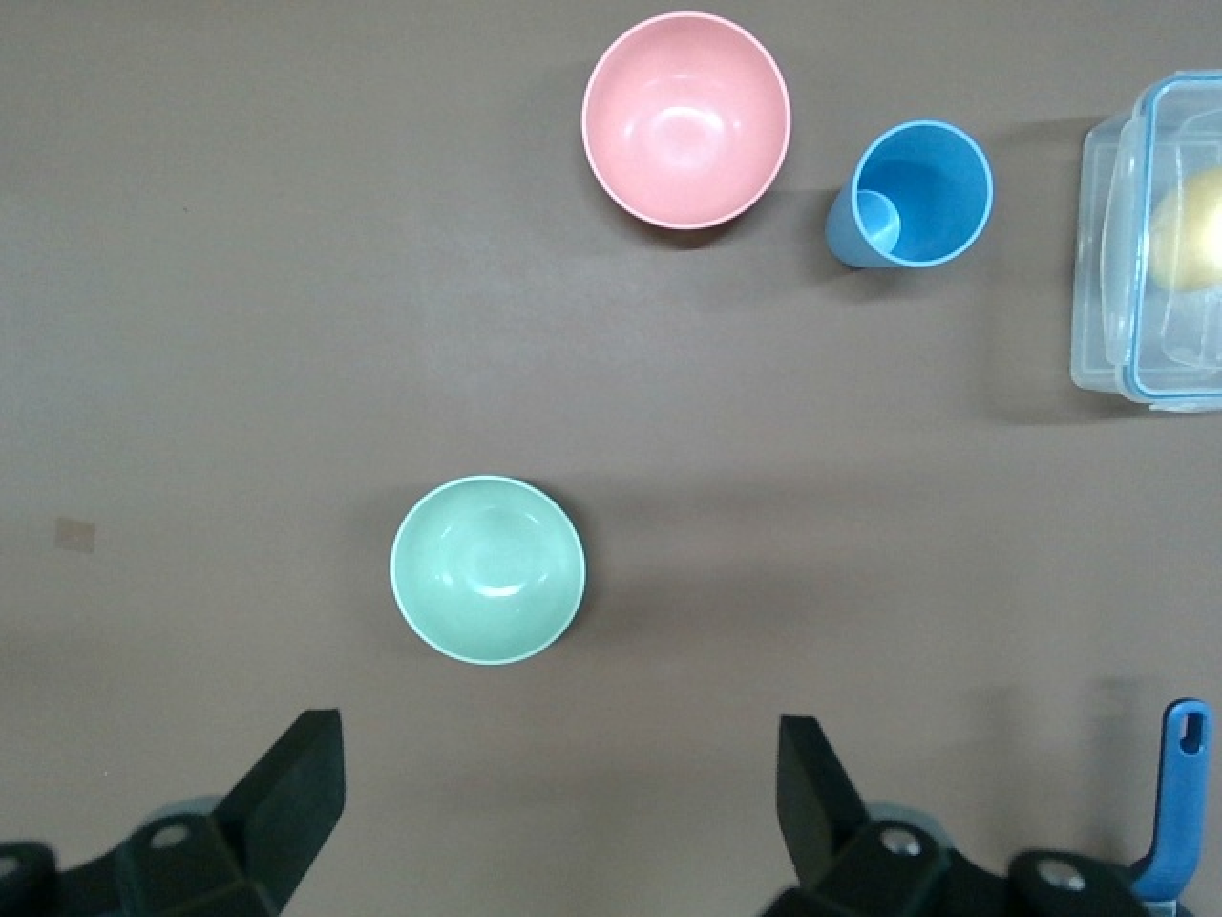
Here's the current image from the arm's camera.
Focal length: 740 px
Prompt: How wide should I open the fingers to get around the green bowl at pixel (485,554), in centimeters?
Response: I'd estimate 13.8 centimeters.

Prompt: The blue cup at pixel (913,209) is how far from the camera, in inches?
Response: The camera is 20.0 inches from the blue cup at pixel (913,209).

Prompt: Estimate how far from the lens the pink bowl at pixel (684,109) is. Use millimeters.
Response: The pink bowl at pixel (684,109) sits about 512 millimeters away.

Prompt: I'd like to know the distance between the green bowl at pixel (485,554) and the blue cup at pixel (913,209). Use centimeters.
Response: Approximately 39.3 centimeters.

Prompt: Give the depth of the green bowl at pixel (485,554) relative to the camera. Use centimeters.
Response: 55.6 centimeters from the camera.

